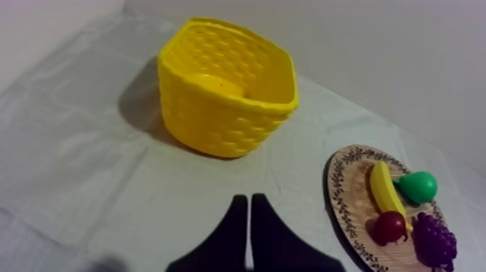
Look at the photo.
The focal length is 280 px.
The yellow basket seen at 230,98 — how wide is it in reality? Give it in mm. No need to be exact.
176 mm
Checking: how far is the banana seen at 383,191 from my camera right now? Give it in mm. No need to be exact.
436 mm
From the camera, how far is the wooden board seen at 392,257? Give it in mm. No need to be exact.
364 mm
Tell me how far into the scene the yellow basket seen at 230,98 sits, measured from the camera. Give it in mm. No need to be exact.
314 mm
